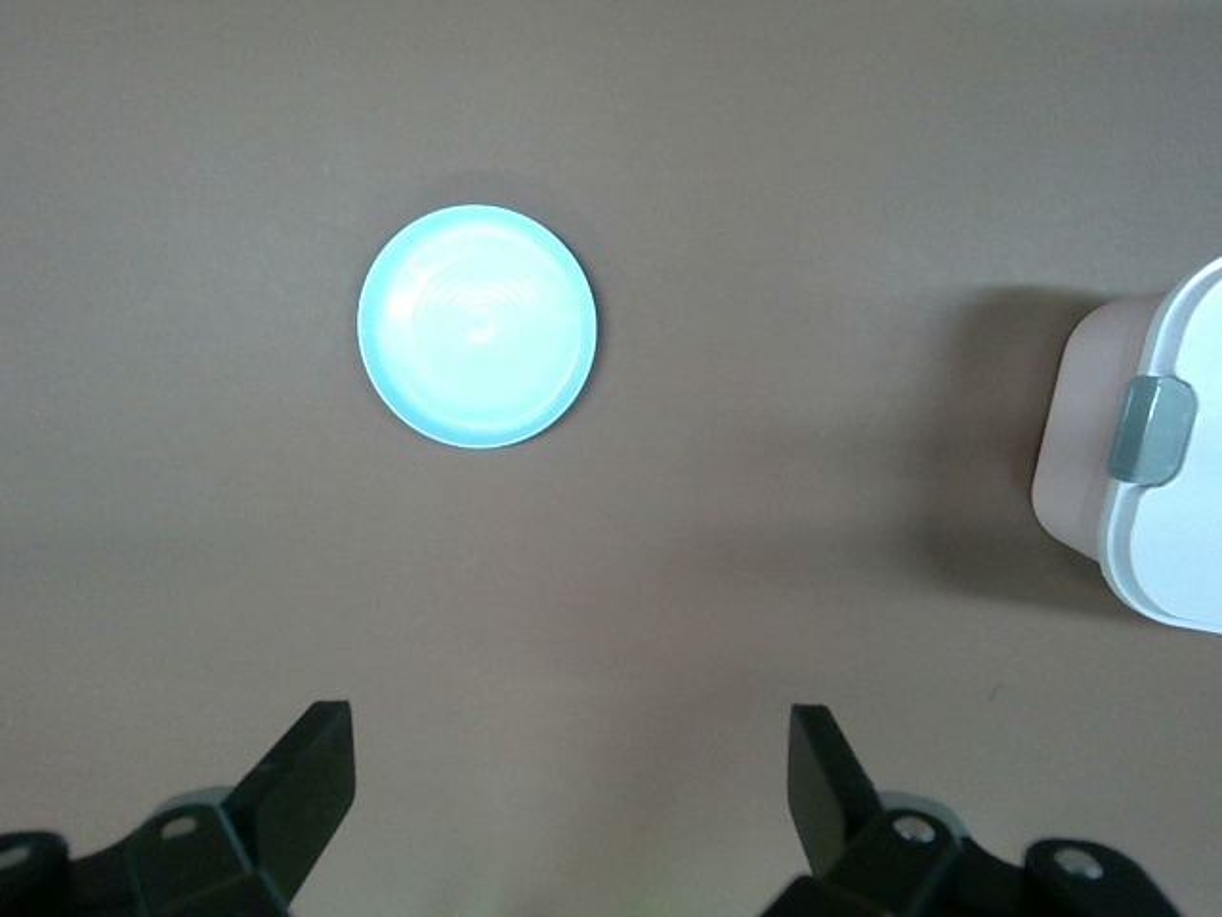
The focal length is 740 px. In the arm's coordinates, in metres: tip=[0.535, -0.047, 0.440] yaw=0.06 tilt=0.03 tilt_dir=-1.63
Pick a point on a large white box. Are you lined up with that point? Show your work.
Large white box: at (1171, 459)
Going straight down, the gripper lands at: (607, 477)
Offset right in the image ~ 0.344 m
Offset up in the image ~ 0.025 m
Image right, in the arm's axes = (cos(yaw), sin(yaw)) = (cos(0.06), sin(0.06)) = (0.998, 0.060)
Image up, in the arm's axes = (-sin(yaw), cos(yaw)) = (-0.060, 0.998)
Move = offset right * image right + offset up * image up = 0.344 * (0.998, 0.060) + 0.025 * (-0.060, 0.998) = (0.342, 0.046) m
New position = tip + move = (0.535, -0.047) + (0.342, 0.046) = (0.877, -0.001) m
Distance to move = sqrt(0.342**2 + 0.046**2) = 0.345 m
Lined up (within 0.02 m)? 0.345 >= 0.02, so no
